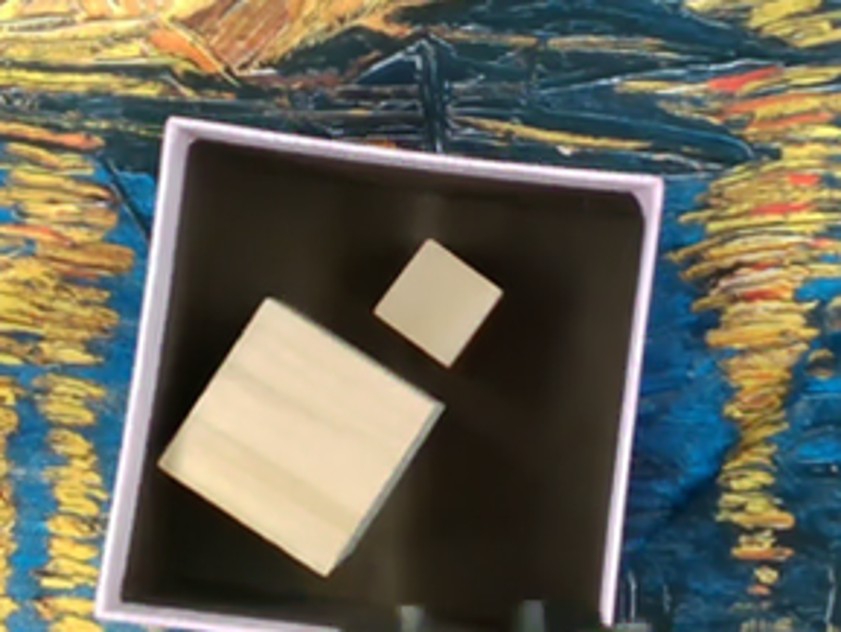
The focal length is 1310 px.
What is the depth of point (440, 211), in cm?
44.7
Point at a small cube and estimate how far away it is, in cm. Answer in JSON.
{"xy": [443, 298], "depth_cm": 42.3}
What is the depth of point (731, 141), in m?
0.452
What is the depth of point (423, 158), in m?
0.388
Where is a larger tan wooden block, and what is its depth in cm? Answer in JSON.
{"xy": [301, 435], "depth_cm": 39.3}
